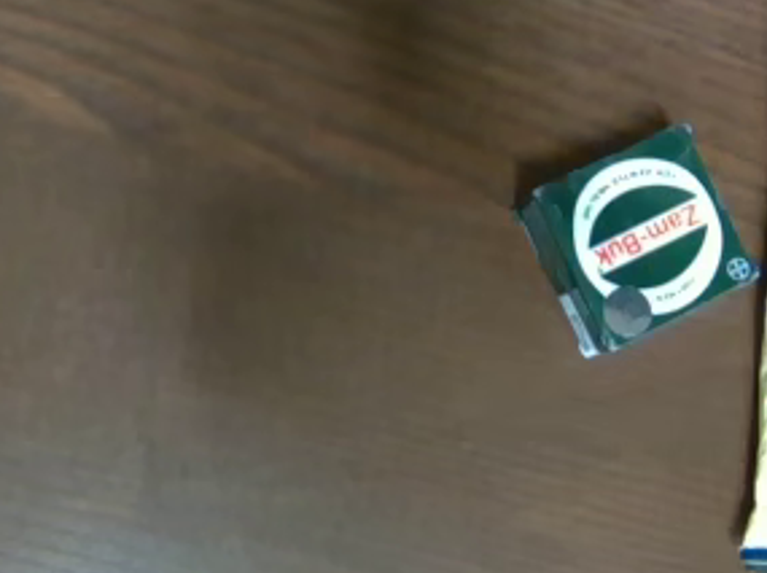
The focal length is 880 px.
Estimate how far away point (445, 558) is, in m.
0.316
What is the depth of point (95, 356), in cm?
30.6
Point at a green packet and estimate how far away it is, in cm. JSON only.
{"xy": [628, 224], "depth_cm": 30.6}
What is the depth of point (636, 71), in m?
0.335
